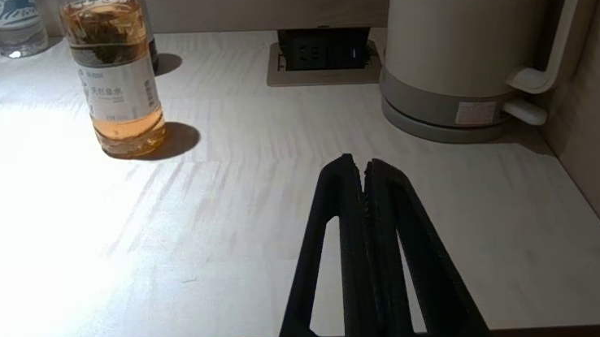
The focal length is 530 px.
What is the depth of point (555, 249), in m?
0.387
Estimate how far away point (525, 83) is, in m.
0.449
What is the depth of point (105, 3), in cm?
40.8
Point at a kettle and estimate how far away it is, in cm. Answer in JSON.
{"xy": [462, 75], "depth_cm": 45.7}
